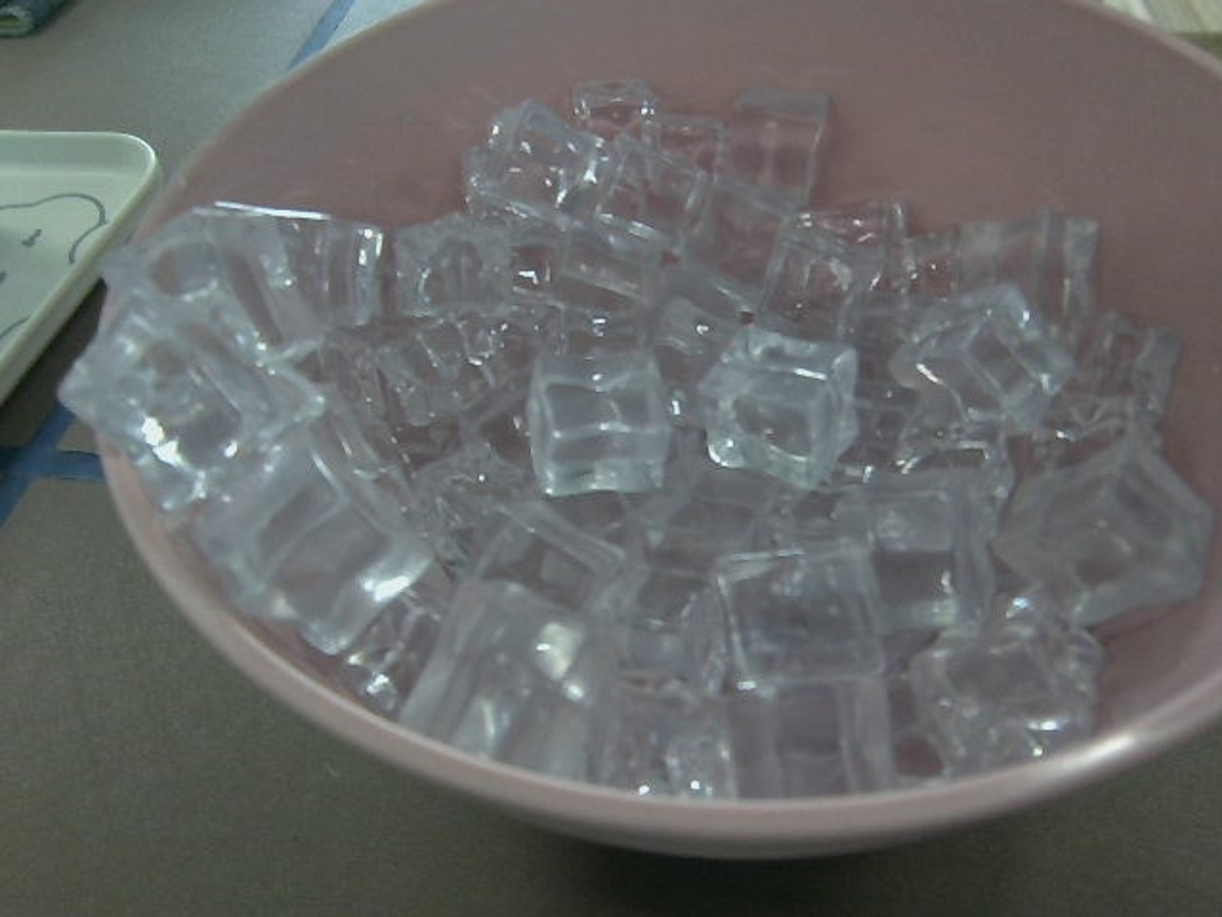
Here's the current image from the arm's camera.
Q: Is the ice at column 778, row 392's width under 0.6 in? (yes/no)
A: no
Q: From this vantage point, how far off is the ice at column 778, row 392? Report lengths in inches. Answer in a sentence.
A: The ice at column 778, row 392 sits about 6.5 in away.
